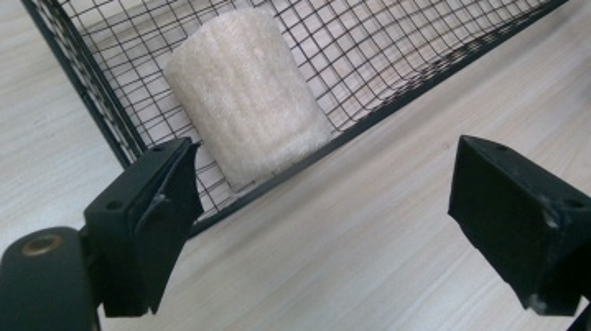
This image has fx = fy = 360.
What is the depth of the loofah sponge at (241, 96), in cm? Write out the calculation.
Actual size ≈ 6.0 cm
Edges: (192, 123), (296, 67)
Size in the image = √((296 − 192)² + (123 − 67)²) = 118 px
Distance = focal length × actual size ÷ size in the image = 360 × 6.0 ÷ 118 = 18.3 cm
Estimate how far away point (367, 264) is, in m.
0.226
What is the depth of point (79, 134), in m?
0.202
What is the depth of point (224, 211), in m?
0.132
